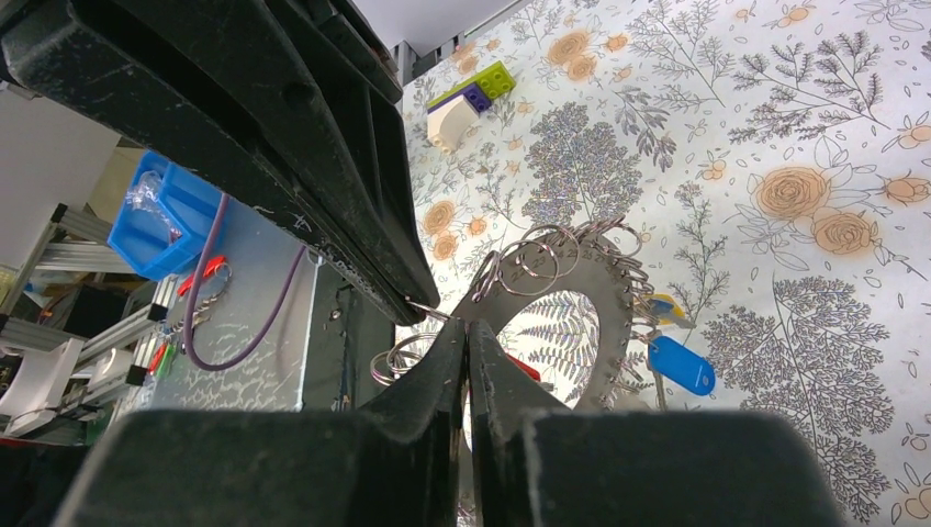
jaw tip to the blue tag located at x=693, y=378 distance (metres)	0.172
